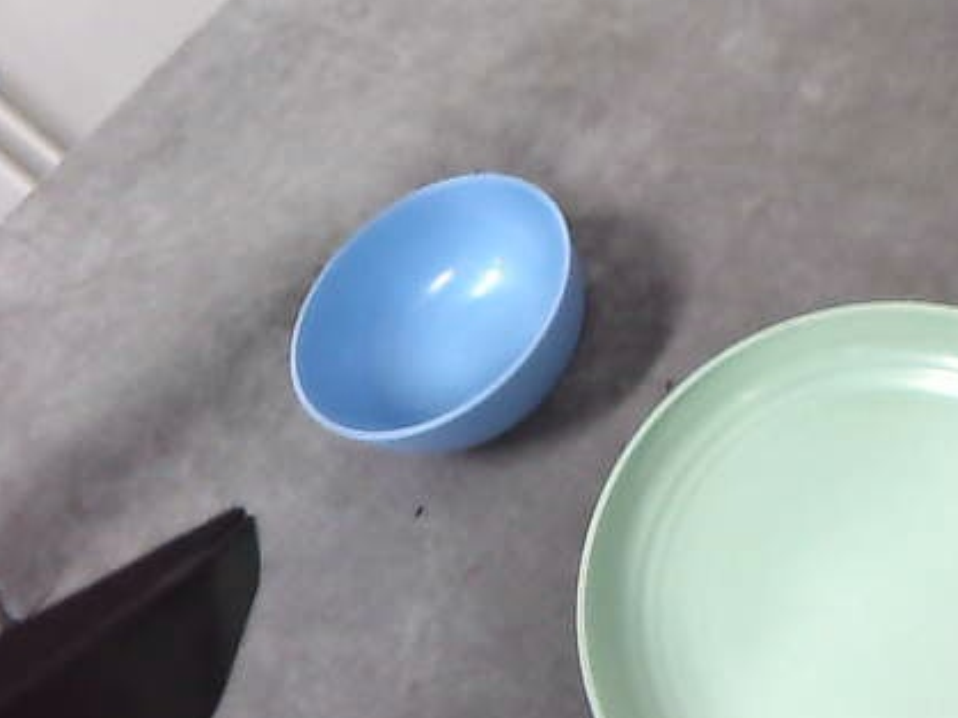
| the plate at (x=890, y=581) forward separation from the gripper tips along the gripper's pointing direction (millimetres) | 183 |
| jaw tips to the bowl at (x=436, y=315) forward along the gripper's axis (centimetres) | 36 |
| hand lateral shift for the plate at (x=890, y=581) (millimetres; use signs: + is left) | -86 |
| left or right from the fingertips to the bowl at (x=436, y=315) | left |
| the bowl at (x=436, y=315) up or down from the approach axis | down |
